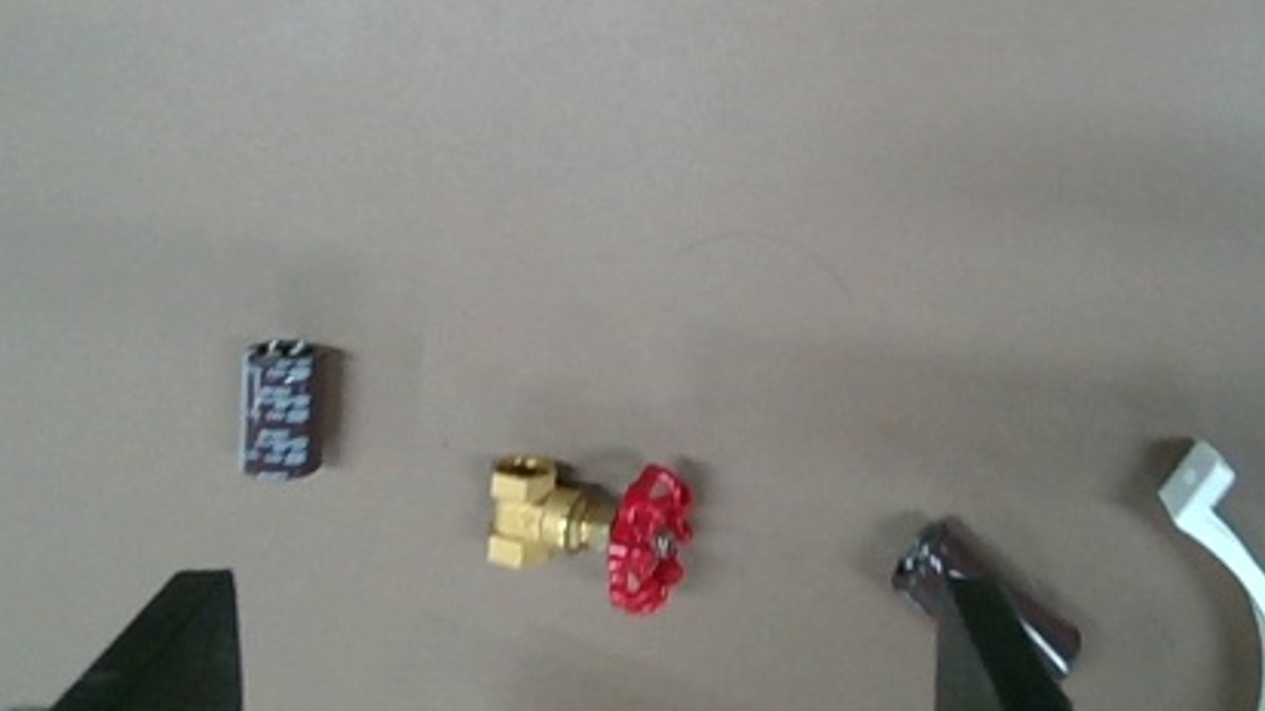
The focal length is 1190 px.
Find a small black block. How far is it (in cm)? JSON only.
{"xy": [286, 412], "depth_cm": 43.4}
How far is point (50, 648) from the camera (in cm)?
48.7
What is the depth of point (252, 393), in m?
0.436
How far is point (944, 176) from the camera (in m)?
0.417
